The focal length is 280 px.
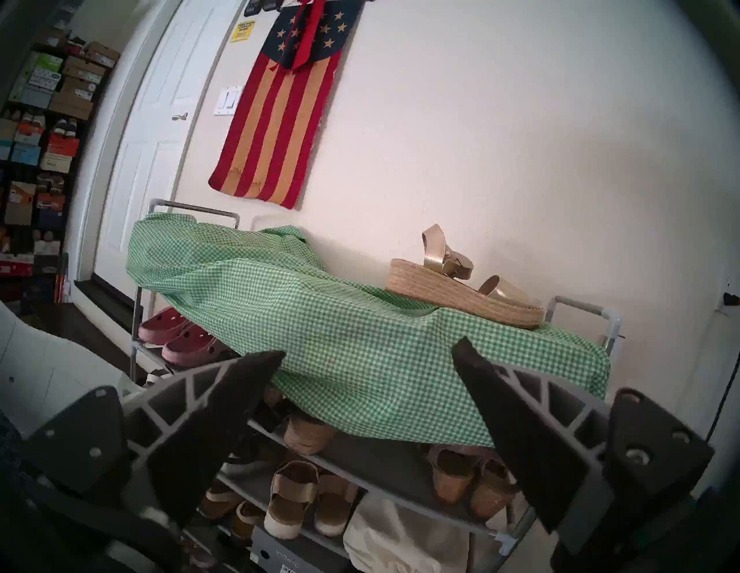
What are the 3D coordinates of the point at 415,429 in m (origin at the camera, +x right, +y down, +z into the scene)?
(0.058, 0.174, 0.316)

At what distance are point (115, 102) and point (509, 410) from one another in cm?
211.6

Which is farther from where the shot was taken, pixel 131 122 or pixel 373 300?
pixel 131 122

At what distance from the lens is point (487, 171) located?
0.622 metres

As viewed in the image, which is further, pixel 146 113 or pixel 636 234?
pixel 146 113

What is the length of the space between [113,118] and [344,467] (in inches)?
77.92

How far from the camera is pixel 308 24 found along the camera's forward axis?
778 mm

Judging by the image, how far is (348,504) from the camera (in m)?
0.498

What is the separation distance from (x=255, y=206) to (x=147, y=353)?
0.506 metres

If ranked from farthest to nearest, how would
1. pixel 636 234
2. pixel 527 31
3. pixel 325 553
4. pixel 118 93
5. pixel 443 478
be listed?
1. pixel 118 93
2. pixel 527 31
3. pixel 636 234
4. pixel 325 553
5. pixel 443 478

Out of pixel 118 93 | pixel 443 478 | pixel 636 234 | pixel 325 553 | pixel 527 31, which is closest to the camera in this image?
pixel 443 478

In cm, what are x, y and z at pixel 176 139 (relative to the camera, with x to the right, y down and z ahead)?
(-83.6, -62.5, 111.4)

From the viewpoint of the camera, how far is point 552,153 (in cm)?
57.1

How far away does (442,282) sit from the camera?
1.363 feet

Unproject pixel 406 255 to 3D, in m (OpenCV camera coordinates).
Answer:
(0.099, -0.063, 0.685)

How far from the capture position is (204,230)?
0.546 meters

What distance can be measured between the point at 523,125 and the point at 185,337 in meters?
0.950

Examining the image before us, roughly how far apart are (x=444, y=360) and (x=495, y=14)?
890mm

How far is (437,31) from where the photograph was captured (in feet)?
2.163

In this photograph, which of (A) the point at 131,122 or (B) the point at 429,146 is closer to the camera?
(B) the point at 429,146

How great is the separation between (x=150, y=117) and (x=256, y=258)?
138.3cm

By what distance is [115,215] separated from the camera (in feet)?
4.303

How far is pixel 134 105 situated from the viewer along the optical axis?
129.6 centimetres
